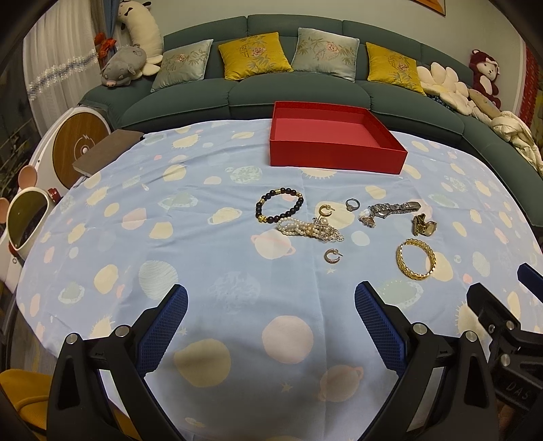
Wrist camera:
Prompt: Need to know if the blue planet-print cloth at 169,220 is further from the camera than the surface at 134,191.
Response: No

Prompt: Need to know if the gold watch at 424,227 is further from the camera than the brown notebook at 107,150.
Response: No

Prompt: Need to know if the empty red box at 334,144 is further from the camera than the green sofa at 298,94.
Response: No

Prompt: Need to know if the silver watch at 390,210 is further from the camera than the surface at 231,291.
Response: Yes

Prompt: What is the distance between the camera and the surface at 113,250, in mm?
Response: 237 millimetres.

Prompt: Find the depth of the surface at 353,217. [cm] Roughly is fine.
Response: Close to 26 centimetres.

